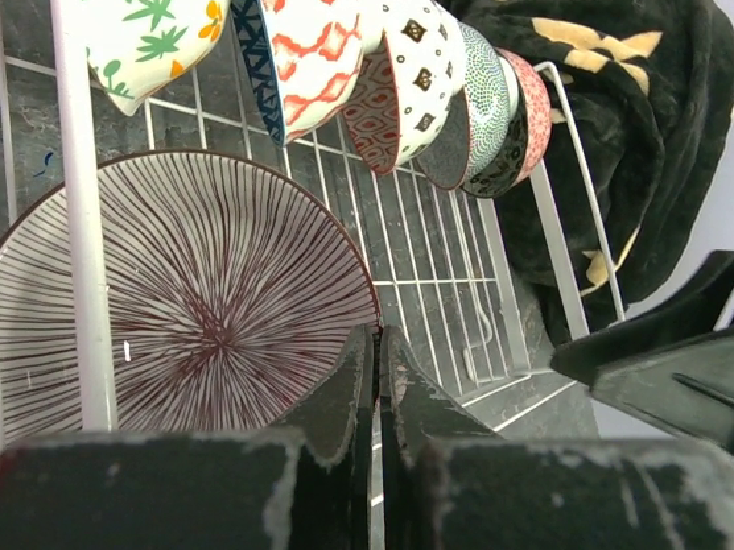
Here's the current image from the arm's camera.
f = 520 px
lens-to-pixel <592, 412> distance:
70.9 cm.
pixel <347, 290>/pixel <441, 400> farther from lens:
Pixel <347, 290>.
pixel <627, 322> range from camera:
26.9 cm.
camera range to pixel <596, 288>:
53.4 cm.
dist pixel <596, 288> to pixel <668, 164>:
14.2 cm.
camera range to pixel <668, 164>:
49.7 cm.
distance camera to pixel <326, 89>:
21.0 cm.
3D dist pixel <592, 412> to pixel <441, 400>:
70.9 cm.
